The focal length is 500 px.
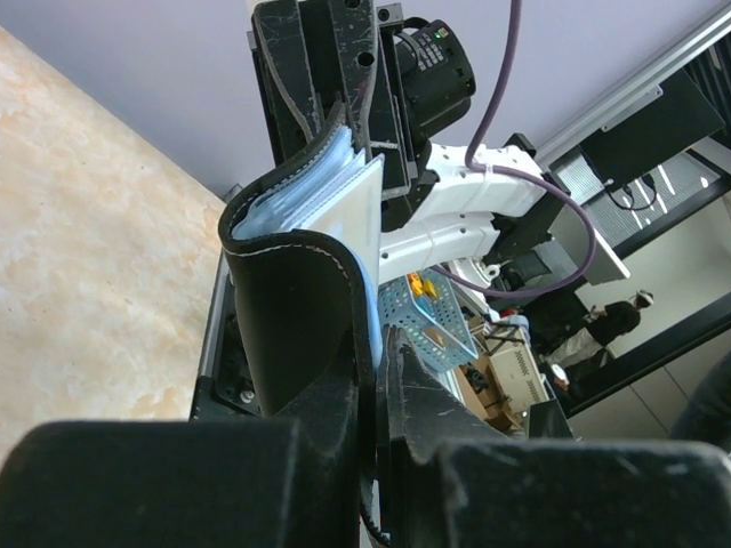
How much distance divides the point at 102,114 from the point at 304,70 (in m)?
0.50

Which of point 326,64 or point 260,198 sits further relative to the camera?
point 326,64

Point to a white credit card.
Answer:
(362, 211)

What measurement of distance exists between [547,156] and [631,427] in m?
4.12

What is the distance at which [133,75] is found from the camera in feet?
2.17

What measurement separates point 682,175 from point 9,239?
514.0 centimetres

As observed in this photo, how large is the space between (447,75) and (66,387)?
35.0 cm

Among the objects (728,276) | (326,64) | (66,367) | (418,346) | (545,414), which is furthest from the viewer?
(728,276)

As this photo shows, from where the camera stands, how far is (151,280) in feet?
1.66

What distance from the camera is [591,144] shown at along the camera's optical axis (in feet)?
2.96

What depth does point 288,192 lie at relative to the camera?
0.459ft

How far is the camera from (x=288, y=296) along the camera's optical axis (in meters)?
0.13

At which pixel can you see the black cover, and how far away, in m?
(297,298), 0.130 m

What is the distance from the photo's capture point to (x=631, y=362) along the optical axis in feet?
13.39

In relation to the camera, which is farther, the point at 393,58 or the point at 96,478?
the point at 393,58

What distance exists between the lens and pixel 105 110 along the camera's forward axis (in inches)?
24.78

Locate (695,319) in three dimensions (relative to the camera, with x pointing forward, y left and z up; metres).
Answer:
(3.959, -2.712, -0.370)

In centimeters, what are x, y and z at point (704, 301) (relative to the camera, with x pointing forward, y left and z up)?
(402.1, -283.4, -23.3)

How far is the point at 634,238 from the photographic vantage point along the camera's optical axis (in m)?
4.41
